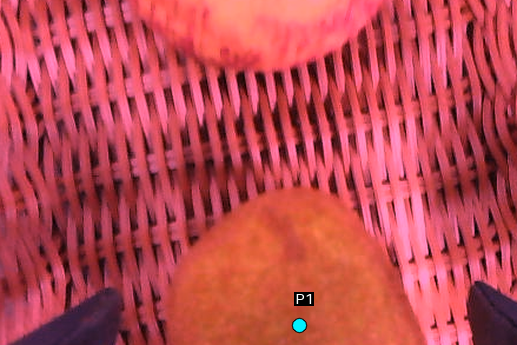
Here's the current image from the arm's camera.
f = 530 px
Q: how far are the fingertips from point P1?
1.4 centimeters.
